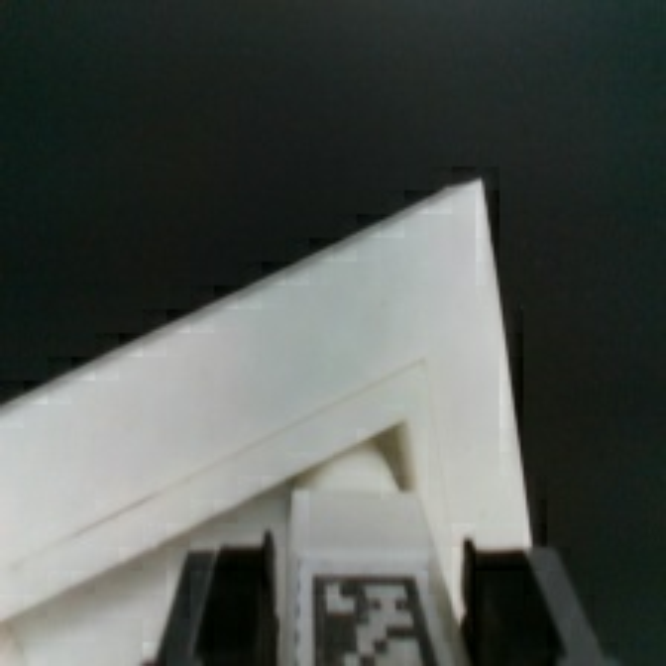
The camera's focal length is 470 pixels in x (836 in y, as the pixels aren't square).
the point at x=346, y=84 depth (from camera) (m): 0.138
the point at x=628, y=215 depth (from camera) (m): 0.148
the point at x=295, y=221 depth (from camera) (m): 0.139
